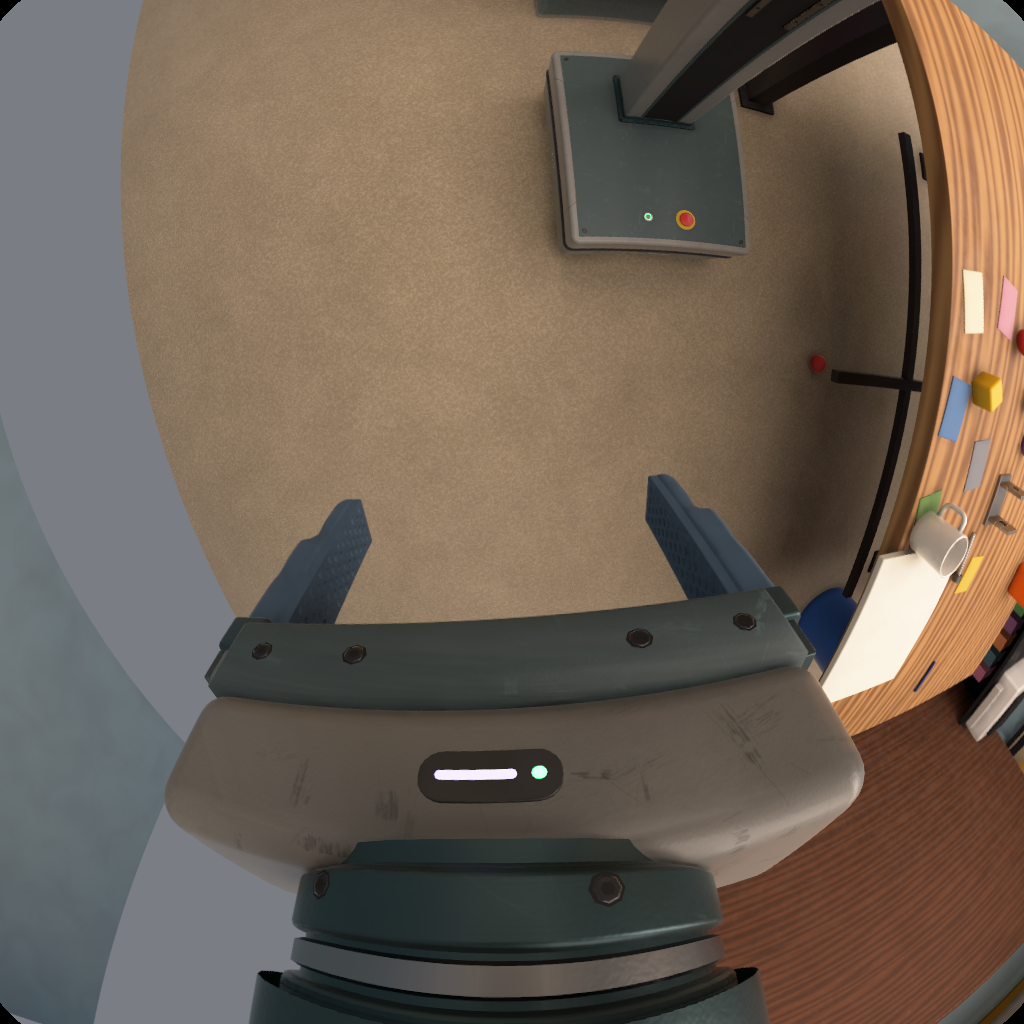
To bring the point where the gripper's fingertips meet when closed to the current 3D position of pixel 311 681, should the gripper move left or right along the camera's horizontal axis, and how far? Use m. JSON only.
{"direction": "left", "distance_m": 0.032}

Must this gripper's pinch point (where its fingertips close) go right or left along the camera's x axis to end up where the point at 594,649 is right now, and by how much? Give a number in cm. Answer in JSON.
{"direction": "right", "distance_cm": 1.7}

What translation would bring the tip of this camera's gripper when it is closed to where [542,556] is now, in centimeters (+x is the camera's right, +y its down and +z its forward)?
(10.8, 15.5, 130.6)

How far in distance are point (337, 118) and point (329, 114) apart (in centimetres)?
3.4

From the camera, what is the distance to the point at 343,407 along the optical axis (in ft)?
3.955

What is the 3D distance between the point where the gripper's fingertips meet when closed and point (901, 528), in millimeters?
849

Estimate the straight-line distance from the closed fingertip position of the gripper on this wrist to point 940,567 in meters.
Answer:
0.828

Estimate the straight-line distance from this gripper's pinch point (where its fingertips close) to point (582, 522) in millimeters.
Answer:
1267

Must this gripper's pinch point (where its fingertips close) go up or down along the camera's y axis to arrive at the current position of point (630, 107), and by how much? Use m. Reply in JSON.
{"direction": "up", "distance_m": 0.830}

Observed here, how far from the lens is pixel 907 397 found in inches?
36.27

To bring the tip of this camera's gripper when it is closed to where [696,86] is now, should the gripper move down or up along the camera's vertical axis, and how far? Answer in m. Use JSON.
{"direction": "up", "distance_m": 0.760}

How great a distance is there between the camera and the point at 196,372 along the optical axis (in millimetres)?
1114

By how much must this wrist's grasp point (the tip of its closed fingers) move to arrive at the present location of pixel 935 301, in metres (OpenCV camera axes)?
(0.709, -0.350, 0.232)

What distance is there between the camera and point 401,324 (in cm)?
109.5

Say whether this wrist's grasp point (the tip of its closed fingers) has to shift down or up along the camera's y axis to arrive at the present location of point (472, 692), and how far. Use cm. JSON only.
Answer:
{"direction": "down", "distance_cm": 2.9}

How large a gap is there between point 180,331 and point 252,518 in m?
0.732

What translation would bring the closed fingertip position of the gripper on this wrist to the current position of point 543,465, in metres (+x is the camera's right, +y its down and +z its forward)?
(0.100, -0.142, 1.145)

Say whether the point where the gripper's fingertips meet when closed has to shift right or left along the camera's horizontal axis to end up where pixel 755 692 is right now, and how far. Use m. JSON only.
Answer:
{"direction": "right", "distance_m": 0.040}

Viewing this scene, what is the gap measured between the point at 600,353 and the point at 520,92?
0.822 m

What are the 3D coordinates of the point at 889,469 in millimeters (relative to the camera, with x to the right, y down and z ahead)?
(1274, -143, 1043)
